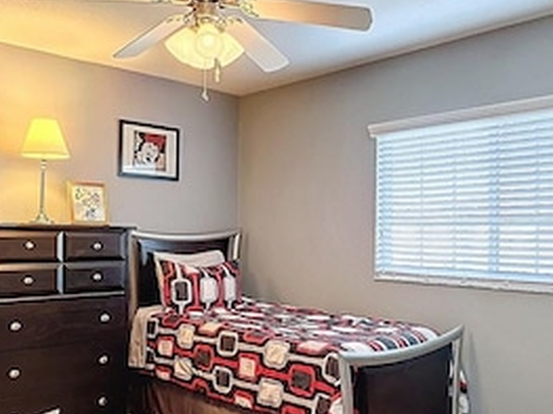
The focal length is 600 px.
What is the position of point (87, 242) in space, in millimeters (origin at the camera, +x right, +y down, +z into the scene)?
(-1125, 222, 3579)

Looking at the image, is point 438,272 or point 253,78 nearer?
point 438,272

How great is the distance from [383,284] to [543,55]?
163 centimetres

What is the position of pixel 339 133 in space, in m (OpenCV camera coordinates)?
(0.44, -0.50, 4.28)

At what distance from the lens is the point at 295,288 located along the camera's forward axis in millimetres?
4492

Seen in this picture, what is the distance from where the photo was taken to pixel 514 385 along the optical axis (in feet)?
10.6

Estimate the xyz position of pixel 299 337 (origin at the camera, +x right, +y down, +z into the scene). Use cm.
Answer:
(12, 68, 306)

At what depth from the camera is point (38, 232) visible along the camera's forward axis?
340cm

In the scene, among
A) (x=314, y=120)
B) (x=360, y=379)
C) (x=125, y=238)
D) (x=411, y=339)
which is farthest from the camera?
(x=314, y=120)

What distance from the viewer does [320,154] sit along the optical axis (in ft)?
14.4

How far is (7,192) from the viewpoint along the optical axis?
379 cm

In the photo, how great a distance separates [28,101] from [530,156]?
3037mm

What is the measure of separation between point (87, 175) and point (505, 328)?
2.82 m

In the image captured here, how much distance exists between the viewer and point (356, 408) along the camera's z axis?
2.64 metres

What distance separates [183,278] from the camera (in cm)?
400

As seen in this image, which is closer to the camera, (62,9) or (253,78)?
(62,9)

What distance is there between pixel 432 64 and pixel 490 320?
5.19 ft

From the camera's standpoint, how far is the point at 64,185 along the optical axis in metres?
4.02

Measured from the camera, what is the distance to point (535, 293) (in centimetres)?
318

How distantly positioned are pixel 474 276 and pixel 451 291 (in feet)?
0.53

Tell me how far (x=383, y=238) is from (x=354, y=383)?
1.49m

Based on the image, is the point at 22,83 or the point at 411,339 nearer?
the point at 411,339

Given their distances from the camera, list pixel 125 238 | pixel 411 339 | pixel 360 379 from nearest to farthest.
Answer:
pixel 360 379, pixel 411 339, pixel 125 238
